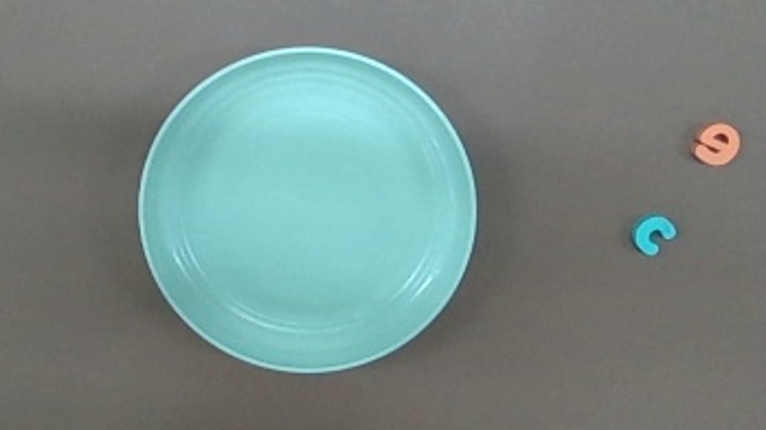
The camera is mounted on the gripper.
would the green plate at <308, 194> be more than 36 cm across No
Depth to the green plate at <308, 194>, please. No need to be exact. About 52 cm
